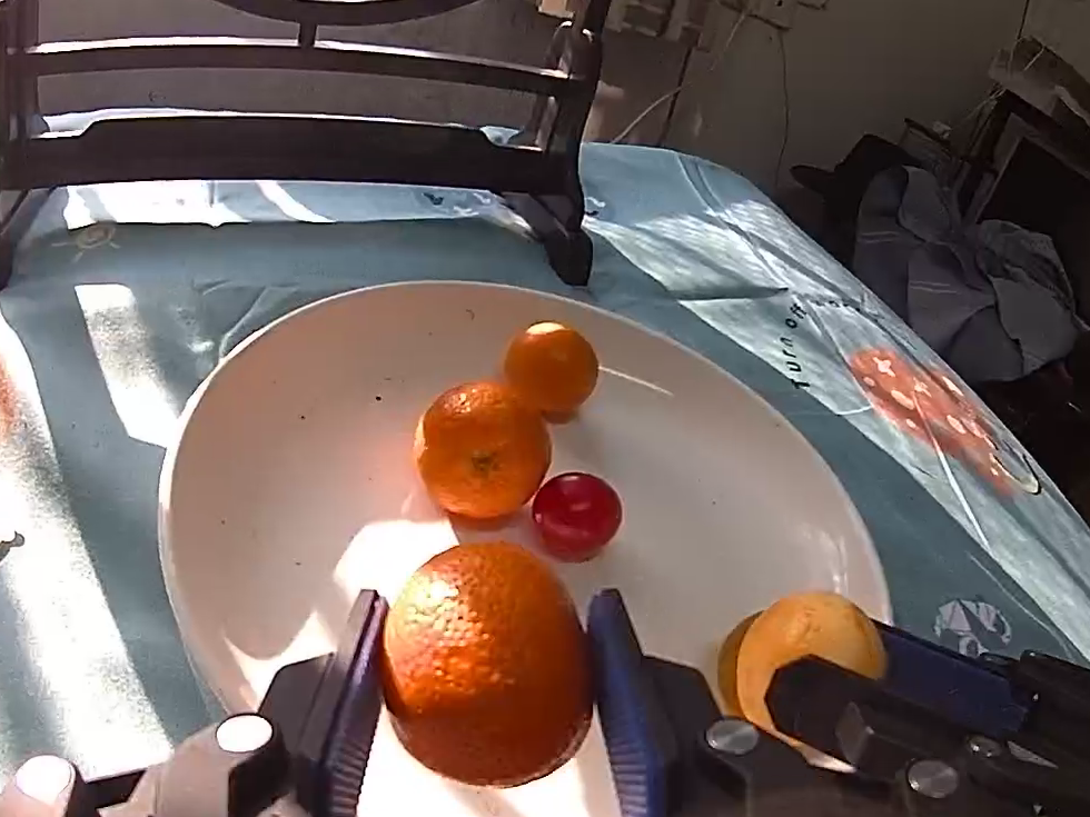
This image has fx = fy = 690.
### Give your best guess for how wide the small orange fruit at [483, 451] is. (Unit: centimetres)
4.5

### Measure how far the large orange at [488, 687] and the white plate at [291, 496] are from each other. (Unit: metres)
0.147

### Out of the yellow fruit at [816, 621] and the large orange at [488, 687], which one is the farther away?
yellow fruit

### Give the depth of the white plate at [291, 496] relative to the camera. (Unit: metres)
0.228

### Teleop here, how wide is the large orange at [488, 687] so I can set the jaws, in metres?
0.032

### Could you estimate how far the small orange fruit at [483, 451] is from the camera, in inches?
8.6

